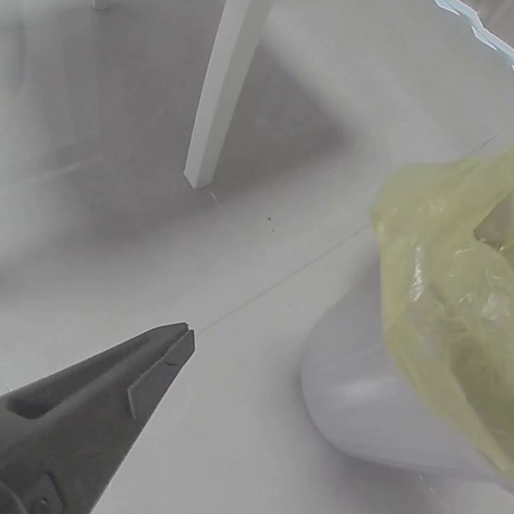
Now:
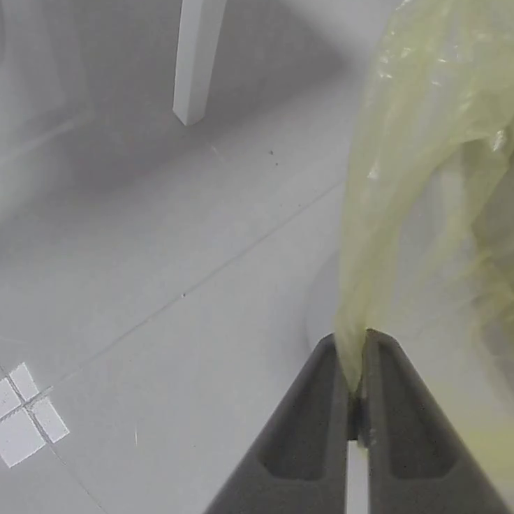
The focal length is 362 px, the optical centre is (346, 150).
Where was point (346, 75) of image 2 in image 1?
[343, 149]
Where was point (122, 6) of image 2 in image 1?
[144, 67]
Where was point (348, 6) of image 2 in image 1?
[351, 80]
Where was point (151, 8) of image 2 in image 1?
[171, 71]
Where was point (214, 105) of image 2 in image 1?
[221, 170]
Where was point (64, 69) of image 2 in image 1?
[87, 122]
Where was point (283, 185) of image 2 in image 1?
[278, 249]
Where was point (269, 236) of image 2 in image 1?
[261, 295]
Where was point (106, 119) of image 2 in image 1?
[122, 175]
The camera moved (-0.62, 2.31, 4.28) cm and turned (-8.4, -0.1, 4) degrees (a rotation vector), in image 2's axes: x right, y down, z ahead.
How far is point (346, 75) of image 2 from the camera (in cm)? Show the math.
Same point in image 1: (343, 149)
Lens distortion: small
Without the rotation = (343, 149) rotated by (8.4, 0.1, -4) degrees = (342, 96)
Disparity in y = 96 - 75 = 21 px
Pixels from centre = 96 - 150 = -54 px
Depth = (focal length × move down - pixels from centre × move ahead) / disparity = (362 × 2.31 - (-54) × 4.28) / 21 = (836.22 - (-231.12)) / 21 = 1067.34 / 21 = 50.8 cm
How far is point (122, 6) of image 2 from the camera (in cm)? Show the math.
Same point in image 1: (144, 67)
Lens distortion: too large to triangulate
Depth ≈ 41.5 cm
